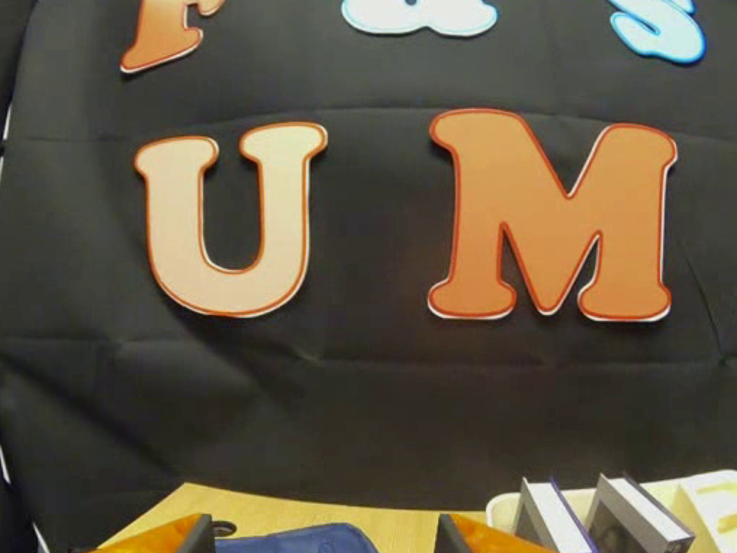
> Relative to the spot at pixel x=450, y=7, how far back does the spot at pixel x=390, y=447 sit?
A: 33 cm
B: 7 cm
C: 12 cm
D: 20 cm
C
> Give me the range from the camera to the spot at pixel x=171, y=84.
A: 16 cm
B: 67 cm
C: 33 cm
B
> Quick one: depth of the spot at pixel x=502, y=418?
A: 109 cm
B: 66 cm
B
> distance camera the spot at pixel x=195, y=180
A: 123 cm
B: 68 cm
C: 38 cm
B
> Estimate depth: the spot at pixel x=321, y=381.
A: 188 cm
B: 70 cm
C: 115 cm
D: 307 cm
B
